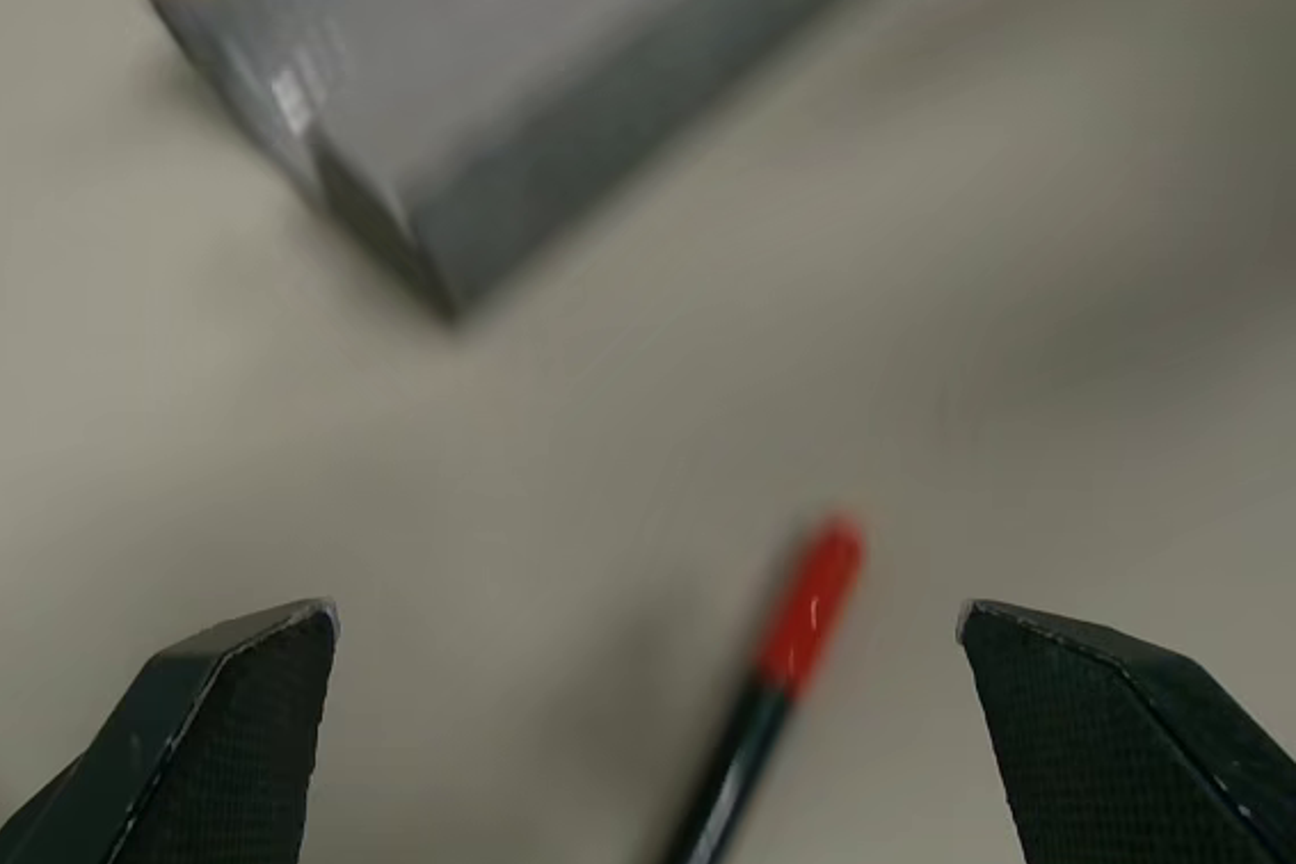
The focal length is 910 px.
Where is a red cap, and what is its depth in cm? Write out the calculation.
Position in the image: (830, 563)
Opposite edges: (775, 684), (849, 522)
Span in pixels = sqrt((849 - 775)^2 + (684 - 522)^2) = 178 px
Physical span ≈ 3.7 cm
Distance = focal length * physical span / span in pixels = 910 * 3.7 / 178 = 18.9 cm
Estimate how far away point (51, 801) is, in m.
0.064
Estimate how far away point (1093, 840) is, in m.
0.078
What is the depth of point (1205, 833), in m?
0.064
